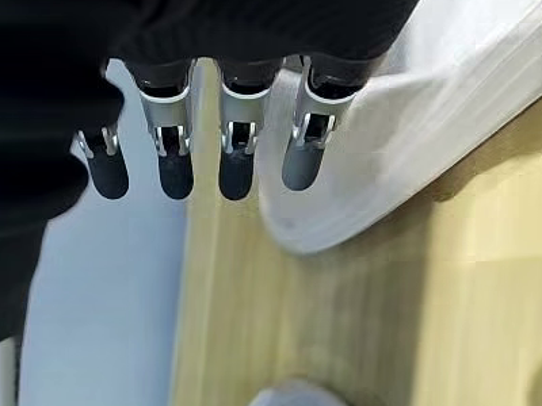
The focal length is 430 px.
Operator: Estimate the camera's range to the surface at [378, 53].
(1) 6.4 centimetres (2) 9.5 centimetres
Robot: 2
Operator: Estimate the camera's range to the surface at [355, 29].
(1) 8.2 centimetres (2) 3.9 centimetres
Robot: 1
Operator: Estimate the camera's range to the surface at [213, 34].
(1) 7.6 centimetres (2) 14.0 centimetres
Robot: 1
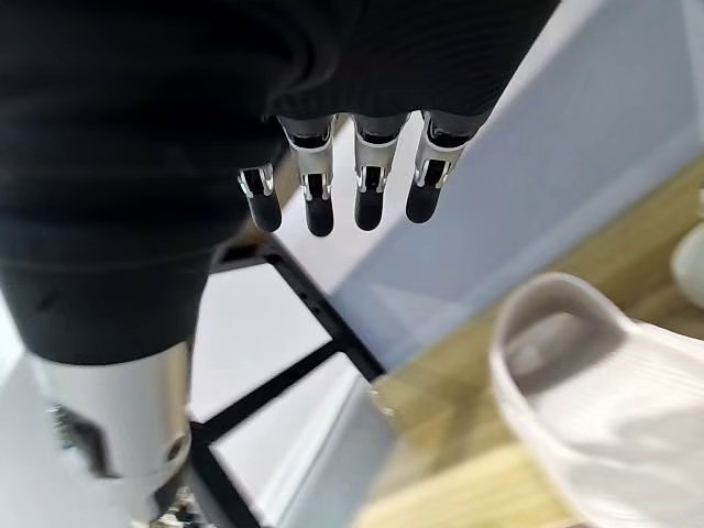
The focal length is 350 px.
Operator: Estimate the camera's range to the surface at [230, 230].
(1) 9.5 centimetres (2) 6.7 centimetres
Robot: 2
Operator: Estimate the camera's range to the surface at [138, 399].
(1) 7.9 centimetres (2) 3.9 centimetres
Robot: 1
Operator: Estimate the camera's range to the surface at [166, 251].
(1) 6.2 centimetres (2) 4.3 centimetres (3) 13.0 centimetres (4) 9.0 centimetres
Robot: 1
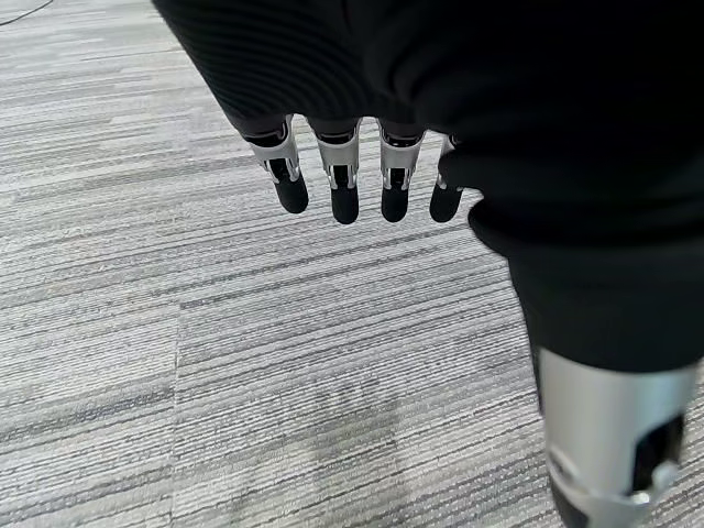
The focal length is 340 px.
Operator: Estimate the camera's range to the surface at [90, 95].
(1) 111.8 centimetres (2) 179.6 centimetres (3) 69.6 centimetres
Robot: 3
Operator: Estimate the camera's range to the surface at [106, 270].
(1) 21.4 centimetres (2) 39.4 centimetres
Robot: 2
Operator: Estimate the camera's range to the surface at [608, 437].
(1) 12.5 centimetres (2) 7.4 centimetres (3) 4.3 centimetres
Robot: 2
